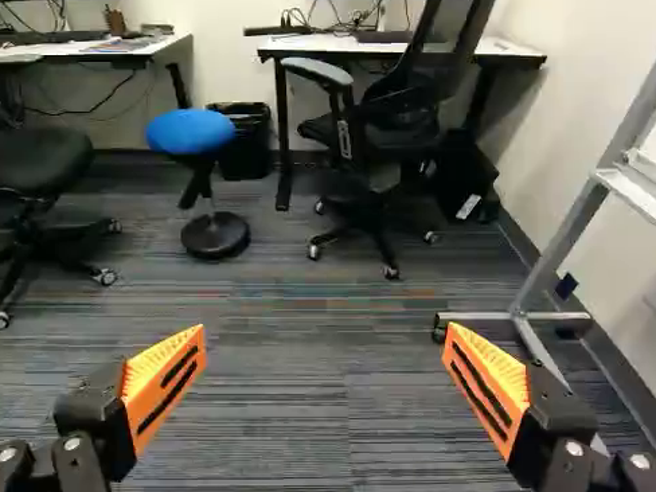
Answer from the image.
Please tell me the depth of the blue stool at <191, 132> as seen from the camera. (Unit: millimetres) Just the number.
1110
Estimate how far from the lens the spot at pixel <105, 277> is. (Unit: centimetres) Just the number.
128.8
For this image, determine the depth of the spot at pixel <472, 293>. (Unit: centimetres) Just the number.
135.0
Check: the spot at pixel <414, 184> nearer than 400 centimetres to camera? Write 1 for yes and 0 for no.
1
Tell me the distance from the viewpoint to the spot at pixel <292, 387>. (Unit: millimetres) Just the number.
990
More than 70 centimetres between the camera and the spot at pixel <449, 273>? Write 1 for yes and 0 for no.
1
